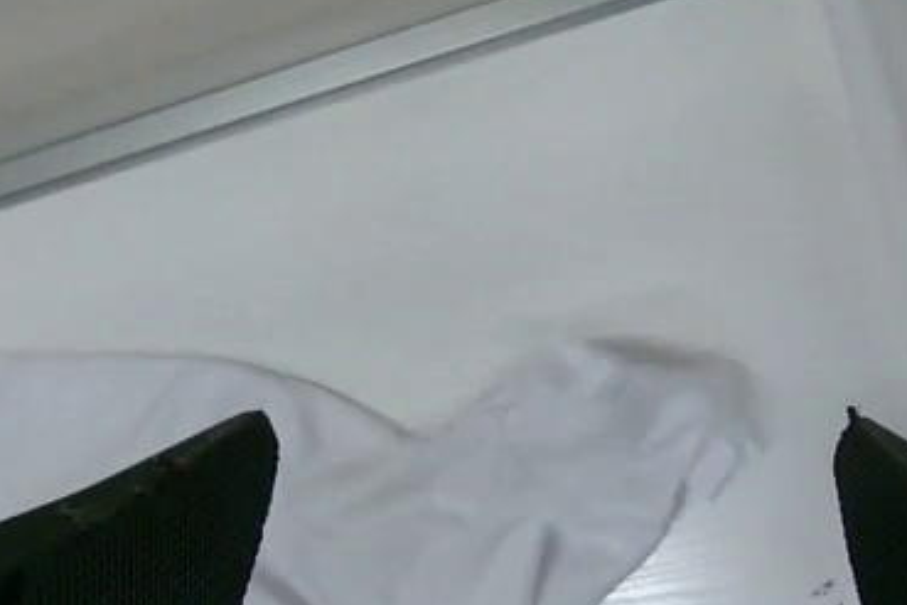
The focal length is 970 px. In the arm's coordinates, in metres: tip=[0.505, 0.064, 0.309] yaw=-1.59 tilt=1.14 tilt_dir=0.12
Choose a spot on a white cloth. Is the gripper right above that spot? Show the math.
White cloth: pixel (428, 564)
Spot straight below the gripper: (774, 514)
Gap right in the image ≈ -0.161 m
Gap up in the image ≈ -0.022 m
Image right, in the arm's axes = (cos(yaw), sin(yaw)) = (cos(-1.59), sin(-1.59)) = (-0.019, -1.000)
Image up, in the arm's axes = (-sin(yaw), cos(yaw)) = (1.000, -0.019)
Move = gap right × image right + gap up × image up = -0.161 × (-0.019, -1.000) + (-0.022) × (1.000, -0.019) = (-0.019, 0.161) m
New position = tip + move = (0.505, 0.064) + (-0.019, 0.161) = (0.486, 0.225) m
Distance to move = √((-0.019)² + 0.161²) = 0.162 m
Lined up (within 0.02 m)? 0.162 ≥ 0.02, so no
